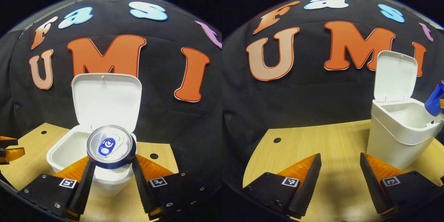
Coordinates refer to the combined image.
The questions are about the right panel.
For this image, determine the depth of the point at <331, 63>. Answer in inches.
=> It's roughly 15.9 in from the lens.
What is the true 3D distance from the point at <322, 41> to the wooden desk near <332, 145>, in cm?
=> roughly 57.4 cm
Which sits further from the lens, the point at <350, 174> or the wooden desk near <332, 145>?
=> The wooden desk near <332, 145> lies farther out.
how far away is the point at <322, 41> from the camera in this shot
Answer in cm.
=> About 33.0 cm.
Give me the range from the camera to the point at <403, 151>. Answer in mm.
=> Its depth is about 175 mm.
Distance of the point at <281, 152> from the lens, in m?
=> About 0.440 m from the camera.
